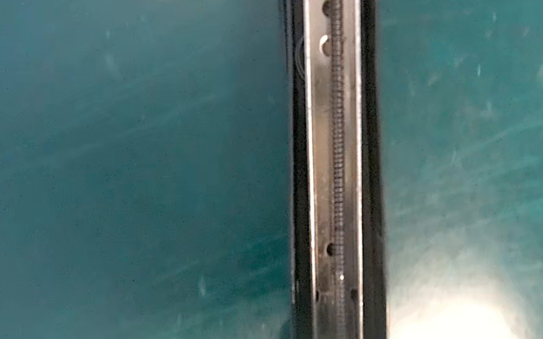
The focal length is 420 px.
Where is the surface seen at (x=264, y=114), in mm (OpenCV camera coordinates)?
(-1, -15, 124)

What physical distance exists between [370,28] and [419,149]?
0.119 feet

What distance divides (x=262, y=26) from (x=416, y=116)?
5.1 cm

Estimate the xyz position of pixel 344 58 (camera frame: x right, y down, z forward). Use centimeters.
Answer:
(2.1, -3.0, 11.7)

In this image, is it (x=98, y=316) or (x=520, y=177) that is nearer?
(x=520, y=177)

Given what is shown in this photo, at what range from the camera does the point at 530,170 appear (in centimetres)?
11.7

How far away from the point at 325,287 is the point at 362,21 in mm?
73

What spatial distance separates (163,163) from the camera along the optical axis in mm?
130

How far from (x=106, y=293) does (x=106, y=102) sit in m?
0.052

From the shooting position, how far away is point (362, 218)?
122 mm

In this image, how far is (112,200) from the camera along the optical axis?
133mm

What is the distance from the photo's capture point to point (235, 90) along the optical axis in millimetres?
125

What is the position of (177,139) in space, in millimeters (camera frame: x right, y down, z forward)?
(-26, -8, 128)

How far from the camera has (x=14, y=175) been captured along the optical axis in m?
0.136

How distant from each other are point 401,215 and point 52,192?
0.102 meters

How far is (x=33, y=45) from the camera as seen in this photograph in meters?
0.130

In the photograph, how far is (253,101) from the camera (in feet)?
0.408

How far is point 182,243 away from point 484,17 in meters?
0.108

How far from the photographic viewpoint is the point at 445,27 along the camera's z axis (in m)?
0.115
